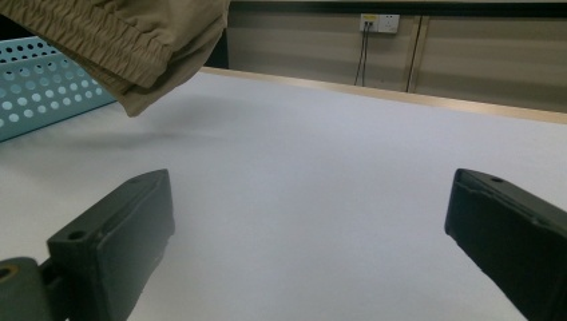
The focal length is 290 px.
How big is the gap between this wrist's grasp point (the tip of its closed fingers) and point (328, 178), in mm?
151

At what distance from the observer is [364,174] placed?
0.263 meters

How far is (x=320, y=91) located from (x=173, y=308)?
36.6cm

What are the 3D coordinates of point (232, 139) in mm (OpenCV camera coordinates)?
(-57, -23, 326)

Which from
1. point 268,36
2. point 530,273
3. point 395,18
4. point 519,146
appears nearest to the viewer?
point 530,273

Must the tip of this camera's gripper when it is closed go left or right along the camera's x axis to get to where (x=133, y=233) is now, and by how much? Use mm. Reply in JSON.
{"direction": "left", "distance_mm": 45}

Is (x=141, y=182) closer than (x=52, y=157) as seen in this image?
Yes

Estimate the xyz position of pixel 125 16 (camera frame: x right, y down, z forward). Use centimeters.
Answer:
(-14.2, -12.9, 26.0)

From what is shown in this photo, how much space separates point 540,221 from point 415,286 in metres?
0.124

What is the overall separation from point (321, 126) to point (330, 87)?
7.98 inches

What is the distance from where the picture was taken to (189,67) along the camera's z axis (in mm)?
299

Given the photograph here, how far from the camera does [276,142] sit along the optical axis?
31.9 cm

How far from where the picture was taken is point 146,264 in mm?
77

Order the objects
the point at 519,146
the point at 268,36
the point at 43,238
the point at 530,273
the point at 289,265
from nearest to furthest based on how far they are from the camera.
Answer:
the point at 530,273 < the point at 289,265 < the point at 43,238 < the point at 519,146 < the point at 268,36

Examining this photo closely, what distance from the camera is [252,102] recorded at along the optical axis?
0.422 m

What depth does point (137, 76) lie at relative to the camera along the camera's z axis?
10.68 inches

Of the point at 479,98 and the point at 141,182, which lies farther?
the point at 479,98

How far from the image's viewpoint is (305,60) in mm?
1580

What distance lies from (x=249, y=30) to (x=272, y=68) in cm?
24.6

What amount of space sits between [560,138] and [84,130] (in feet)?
1.782

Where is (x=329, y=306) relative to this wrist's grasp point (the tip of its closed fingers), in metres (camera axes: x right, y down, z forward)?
(0.017, 0.075, 0.048)

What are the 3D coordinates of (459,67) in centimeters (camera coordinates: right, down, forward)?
(79.9, -42.0, 130.9)

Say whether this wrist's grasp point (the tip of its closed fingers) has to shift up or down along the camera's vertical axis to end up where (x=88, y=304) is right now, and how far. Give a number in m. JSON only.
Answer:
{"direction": "down", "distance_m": 0.023}

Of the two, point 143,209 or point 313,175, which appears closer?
point 143,209

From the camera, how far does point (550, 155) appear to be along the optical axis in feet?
0.915

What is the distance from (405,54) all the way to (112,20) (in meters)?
1.378

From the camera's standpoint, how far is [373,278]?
17.3 cm
